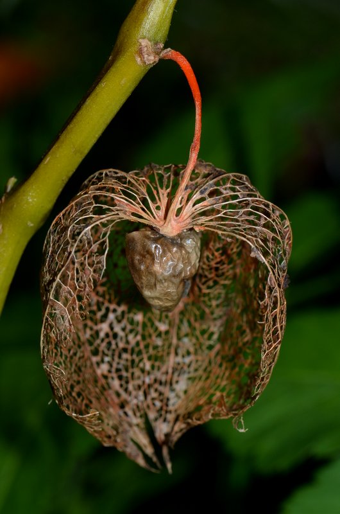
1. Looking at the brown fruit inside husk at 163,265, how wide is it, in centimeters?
1.2 centimeters.
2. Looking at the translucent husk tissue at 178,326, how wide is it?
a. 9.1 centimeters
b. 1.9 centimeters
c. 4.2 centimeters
c
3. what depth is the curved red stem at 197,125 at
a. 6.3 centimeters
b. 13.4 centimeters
b
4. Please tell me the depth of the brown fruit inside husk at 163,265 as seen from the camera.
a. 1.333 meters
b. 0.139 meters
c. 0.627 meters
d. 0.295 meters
b
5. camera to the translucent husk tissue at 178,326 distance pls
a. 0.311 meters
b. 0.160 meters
b
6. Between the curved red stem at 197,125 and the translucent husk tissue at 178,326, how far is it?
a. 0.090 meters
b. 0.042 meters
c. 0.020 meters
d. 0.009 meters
b
